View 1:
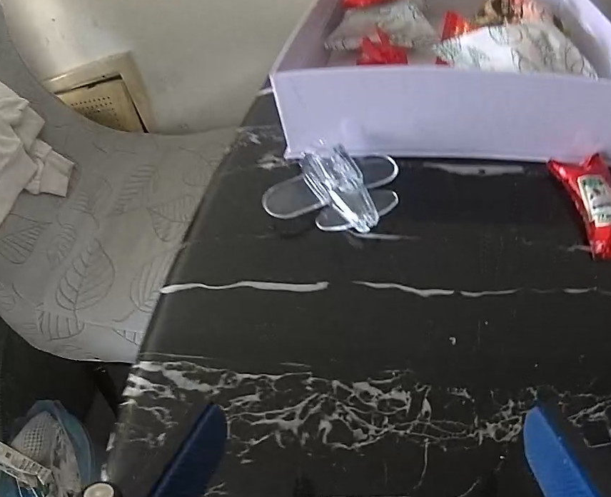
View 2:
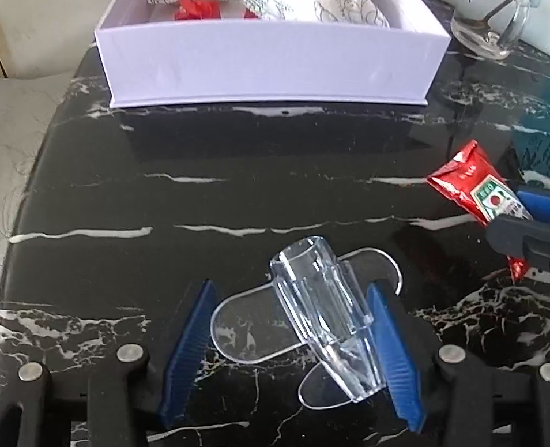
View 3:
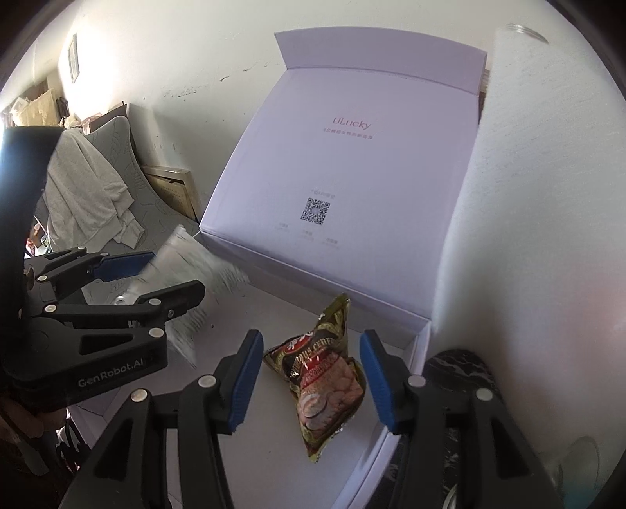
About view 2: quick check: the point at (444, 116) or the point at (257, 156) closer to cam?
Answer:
point at (257, 156)
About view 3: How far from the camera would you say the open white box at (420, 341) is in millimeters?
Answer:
151
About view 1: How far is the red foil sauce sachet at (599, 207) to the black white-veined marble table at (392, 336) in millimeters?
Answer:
131
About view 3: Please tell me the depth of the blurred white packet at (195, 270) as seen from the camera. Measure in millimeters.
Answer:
178
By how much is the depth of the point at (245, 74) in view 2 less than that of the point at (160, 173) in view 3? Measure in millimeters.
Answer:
528
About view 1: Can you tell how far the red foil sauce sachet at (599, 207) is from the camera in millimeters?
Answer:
190
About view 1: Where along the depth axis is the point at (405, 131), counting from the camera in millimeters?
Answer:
238
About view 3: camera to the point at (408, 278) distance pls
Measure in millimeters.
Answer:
156
